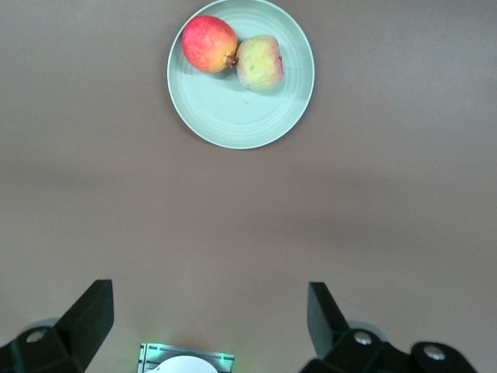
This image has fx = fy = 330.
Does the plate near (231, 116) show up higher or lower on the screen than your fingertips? higher
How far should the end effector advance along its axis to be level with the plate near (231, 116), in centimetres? 38.8 centimetres
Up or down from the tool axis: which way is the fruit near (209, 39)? up
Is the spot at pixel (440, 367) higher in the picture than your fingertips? no
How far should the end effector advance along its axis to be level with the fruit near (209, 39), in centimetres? 31.9 centimetres
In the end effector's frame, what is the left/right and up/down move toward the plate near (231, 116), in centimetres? 0.9 centimetres to the right, 10.0 centimetres up
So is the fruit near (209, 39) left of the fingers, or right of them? left
